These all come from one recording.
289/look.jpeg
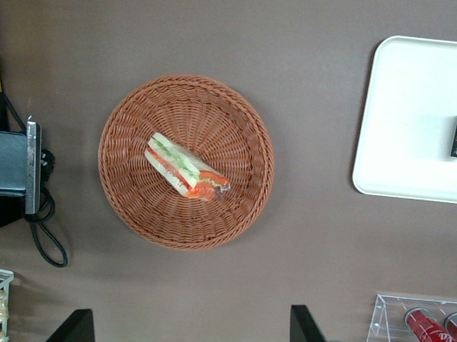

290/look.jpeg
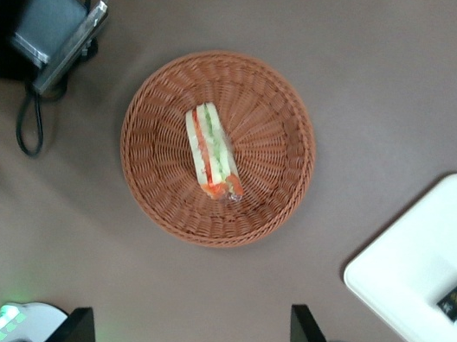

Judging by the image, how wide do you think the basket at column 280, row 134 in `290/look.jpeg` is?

293 millimetres.

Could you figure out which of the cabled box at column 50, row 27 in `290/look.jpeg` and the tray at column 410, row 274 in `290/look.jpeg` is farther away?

The tray.

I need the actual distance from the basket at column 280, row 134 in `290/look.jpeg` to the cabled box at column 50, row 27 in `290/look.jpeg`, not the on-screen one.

367 millimetres.

